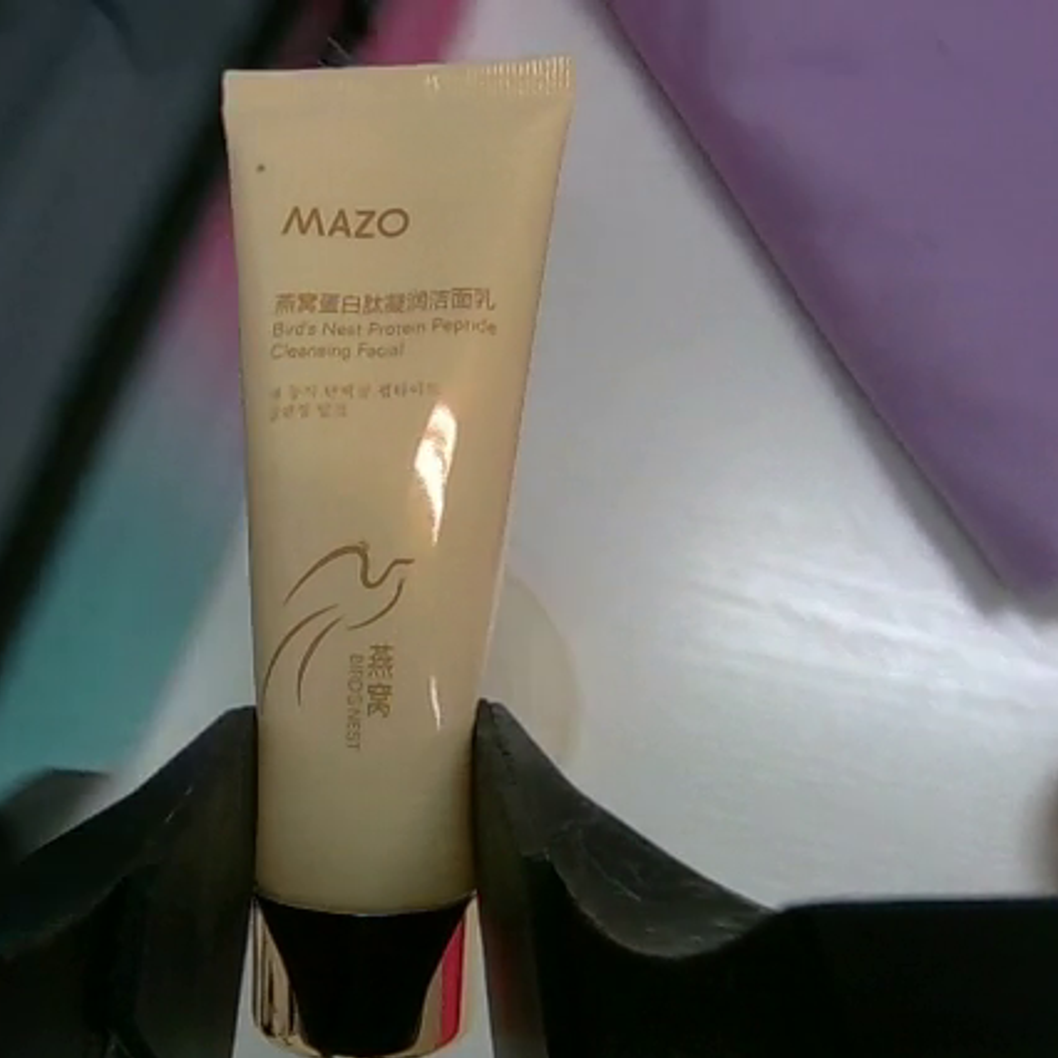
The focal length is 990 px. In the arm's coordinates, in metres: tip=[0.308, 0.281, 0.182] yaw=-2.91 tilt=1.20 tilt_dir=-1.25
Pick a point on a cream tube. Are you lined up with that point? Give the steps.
Cream tube: at (386, 497)
Going straight down, the gripper lands at: (367, 730)
Gap right in the image ≈ 0.010 m
Gap up in the image ≈ 0.028 m
Image right, in the arm's axes = (cos(yaw), sin(yaw)) = (cos(-2.91), sin(-2.91)) = (-0.973, -0.230)
Image up, in the arm's axes = (-sin(yaw), cos(yaw)) = (0.230, -0.973)
Move = gap right × image right + gap up × image up = 0.010 × (-0.973, -0.230) + 0.028 × (0.230, -0.973) = (-0.003, -0.030) m
Target = tip + move = (0.308, 0.281) + (-0.003, -0.030) = (0.305, 0.251) m
Length of the move = √((-0.003)² + (-0.030)²) = 0.030 m
Lined up (within 0.02 m)? 0.030 ≥ 0.02, so no
